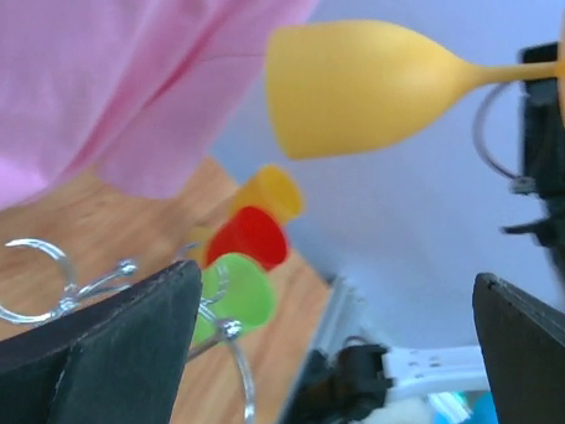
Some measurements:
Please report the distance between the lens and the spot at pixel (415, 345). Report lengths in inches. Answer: 38.9 inches.
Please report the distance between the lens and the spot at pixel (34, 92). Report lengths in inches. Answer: 16.8 inches.
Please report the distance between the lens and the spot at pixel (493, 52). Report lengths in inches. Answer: 27.9 inches.
